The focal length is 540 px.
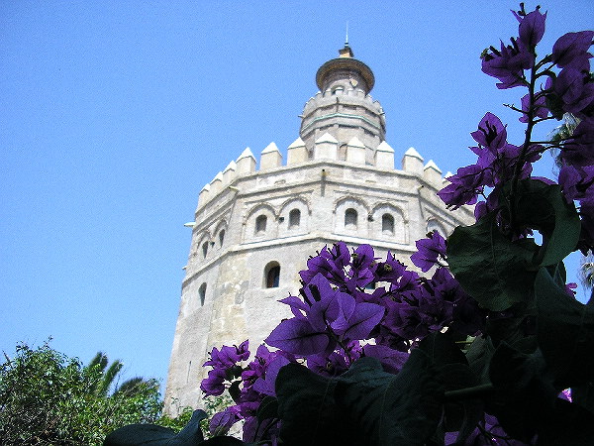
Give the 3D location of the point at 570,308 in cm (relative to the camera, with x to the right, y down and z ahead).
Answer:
(31, 10, 61)

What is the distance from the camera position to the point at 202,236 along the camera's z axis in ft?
55.0

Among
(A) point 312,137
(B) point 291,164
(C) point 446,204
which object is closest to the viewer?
(C) point 446,204

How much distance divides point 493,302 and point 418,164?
1554cm

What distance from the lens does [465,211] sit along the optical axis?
53.2 ft

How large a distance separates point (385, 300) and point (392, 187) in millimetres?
14440

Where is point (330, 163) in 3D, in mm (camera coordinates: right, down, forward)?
(929, -1677, 15250)

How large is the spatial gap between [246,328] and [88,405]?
392 centimetres

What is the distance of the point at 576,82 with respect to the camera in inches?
34.5

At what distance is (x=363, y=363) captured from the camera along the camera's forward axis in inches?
29.5

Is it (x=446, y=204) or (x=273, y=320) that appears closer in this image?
(x=446, y=204)

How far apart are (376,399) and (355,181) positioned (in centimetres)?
1460

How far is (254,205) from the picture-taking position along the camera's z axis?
1548 cm

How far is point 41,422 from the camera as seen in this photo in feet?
32.4

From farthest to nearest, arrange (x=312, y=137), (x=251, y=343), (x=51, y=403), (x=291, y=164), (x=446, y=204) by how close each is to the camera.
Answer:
1. (x=312, y=137)
2. (x=291, y=164)
3. (x=251, y=343)
4. (x=51, y=403)
5. (x=446, y=204)

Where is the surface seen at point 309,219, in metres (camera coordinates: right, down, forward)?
(0.33, -0.09, 14.55)

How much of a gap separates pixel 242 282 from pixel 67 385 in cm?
484

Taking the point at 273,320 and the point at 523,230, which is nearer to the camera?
the point at 523,230

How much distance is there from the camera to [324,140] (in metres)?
15.9

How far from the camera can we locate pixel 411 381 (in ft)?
2.13

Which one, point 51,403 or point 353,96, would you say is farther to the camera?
point 353,96

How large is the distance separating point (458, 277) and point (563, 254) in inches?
6.2

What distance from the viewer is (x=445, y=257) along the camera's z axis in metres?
1.18
